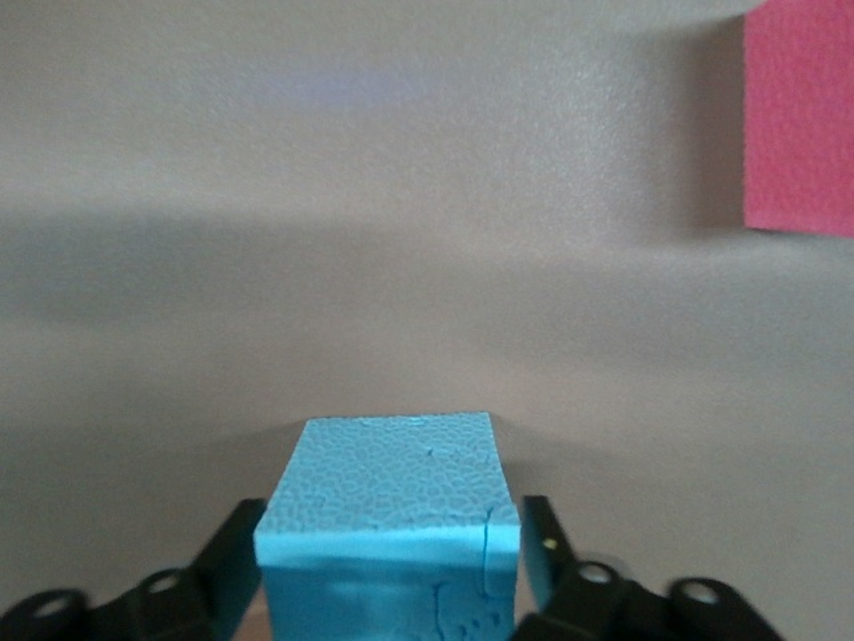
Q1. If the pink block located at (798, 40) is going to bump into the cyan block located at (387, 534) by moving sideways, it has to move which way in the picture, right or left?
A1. left

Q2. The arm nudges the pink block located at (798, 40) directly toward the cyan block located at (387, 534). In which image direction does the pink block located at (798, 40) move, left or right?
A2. left

